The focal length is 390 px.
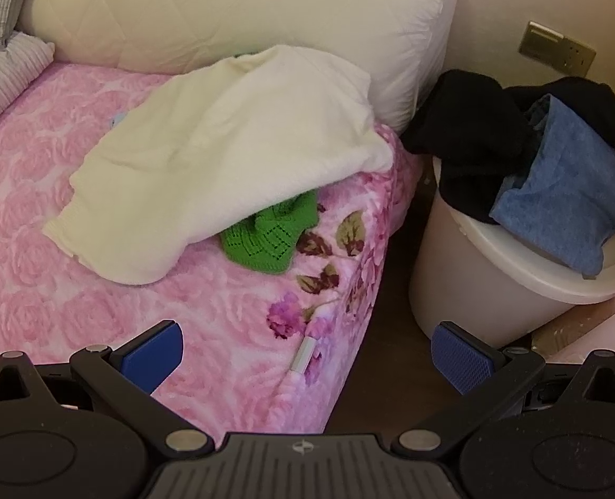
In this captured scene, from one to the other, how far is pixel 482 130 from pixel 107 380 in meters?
0.55

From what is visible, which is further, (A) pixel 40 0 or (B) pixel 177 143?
(A) pixel 40 0

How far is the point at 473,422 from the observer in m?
0.06

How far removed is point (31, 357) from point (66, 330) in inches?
3.08

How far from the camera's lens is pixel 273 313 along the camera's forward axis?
50.4cm

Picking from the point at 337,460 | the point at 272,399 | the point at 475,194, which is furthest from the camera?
the point at 475,194

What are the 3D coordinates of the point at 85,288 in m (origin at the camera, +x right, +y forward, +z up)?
(-0.341, 0.535, -0.062)

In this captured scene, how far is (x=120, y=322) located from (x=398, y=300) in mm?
754

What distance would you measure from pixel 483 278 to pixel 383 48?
0.44 metres

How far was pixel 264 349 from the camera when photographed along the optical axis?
1.580ft

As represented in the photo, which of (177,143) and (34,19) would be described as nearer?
(177,143)

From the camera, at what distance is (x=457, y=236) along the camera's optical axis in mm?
643

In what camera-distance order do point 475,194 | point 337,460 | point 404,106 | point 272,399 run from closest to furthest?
point 337,460 → point 272,399 → point 475,194 → point 404,106

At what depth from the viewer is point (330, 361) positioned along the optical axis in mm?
557

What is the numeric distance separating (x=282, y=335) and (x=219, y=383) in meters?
0.10

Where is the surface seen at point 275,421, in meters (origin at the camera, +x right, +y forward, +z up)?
(-0.038, 0.439, -0.207)

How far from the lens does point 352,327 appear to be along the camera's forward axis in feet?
2.05

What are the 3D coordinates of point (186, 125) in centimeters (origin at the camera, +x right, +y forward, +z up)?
(-18.9, 57.1, 19.2)

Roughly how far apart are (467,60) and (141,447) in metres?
0.90

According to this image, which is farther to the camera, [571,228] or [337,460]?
[571,228]

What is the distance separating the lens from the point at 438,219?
2.397 feet

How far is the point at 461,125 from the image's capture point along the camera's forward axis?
0.54 meters

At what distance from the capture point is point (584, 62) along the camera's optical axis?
610 mm
